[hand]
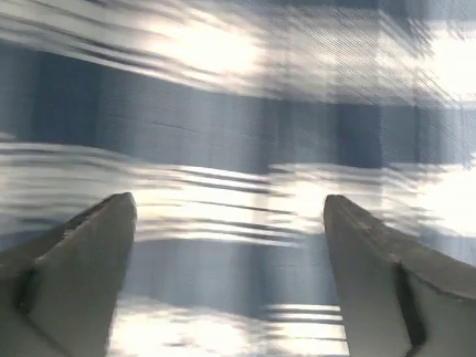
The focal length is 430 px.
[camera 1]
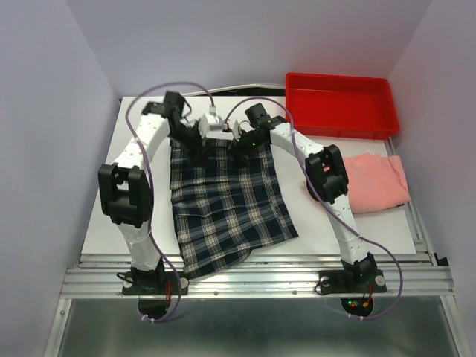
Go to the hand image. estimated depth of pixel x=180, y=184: 11 in
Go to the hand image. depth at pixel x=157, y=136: 11 in
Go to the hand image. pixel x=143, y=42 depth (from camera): 10 in
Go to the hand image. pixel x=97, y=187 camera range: 11 in
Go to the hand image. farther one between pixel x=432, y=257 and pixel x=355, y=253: pixel x=355, y=253
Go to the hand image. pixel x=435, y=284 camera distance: 3 in
